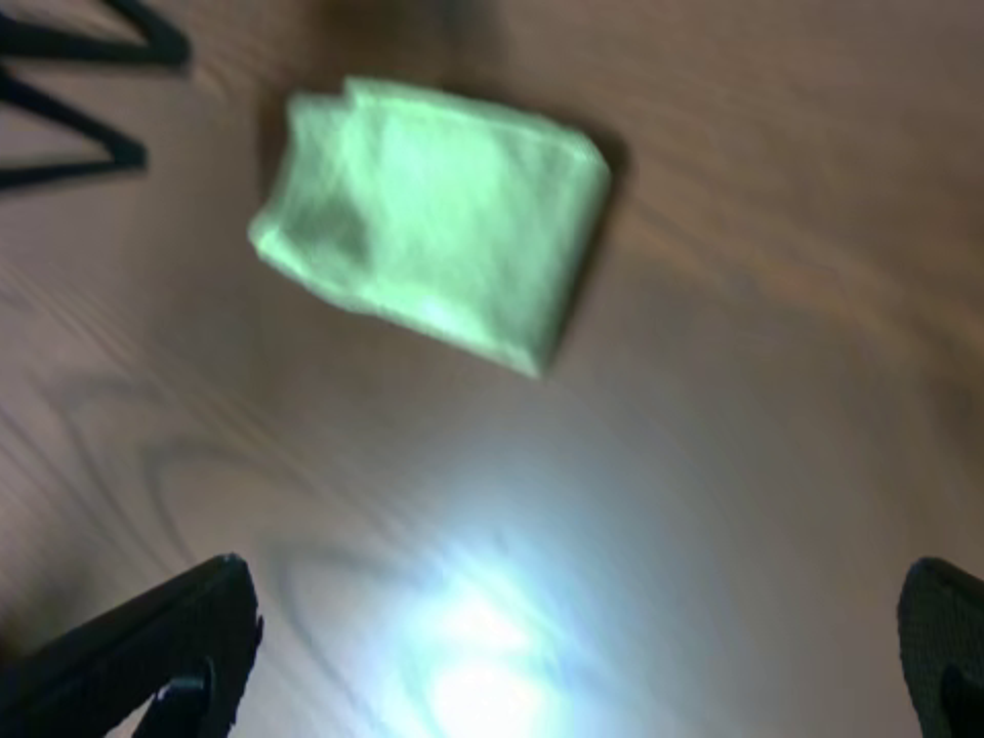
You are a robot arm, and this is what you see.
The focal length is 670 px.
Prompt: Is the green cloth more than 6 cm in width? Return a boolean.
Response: True

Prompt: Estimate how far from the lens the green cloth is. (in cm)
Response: About 30.8 cm.

